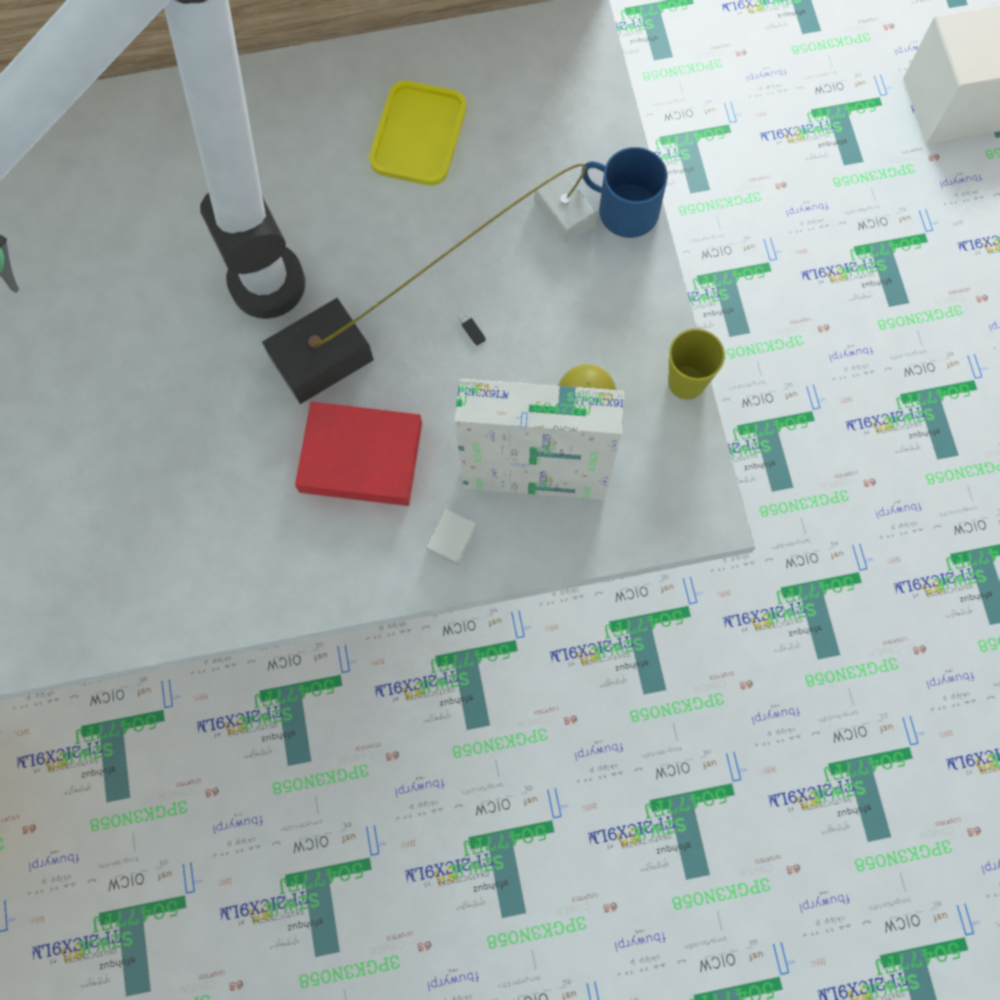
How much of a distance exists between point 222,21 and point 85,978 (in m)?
1.884

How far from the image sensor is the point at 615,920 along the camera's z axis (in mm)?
2336

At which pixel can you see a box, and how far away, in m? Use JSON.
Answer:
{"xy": [451, 537], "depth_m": 1.616}

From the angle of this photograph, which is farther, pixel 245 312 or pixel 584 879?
pixel 584 879

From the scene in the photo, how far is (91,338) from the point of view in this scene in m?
1.732

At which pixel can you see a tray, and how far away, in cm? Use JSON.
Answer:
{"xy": [418, 133], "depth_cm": 181.8}

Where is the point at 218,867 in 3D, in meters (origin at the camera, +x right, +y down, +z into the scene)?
(-0.564, 0.736, 2.373)

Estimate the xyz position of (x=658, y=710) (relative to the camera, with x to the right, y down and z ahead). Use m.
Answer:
(0.328, 0.435, 2.450)

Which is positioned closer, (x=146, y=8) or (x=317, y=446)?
(x=146, y=8)

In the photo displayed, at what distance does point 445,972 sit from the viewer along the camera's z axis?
7.587 ft

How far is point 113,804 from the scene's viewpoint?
241.0 cm

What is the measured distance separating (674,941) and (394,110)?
5.344 ft

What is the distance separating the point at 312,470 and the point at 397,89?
63.6 centimetres

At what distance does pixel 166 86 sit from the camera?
1851 millimetres

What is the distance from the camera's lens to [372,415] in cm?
165.2

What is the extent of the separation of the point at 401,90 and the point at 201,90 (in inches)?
24.44

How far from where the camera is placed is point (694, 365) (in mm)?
1697

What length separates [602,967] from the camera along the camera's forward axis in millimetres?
2312

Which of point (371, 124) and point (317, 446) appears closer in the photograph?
point (317, 446)
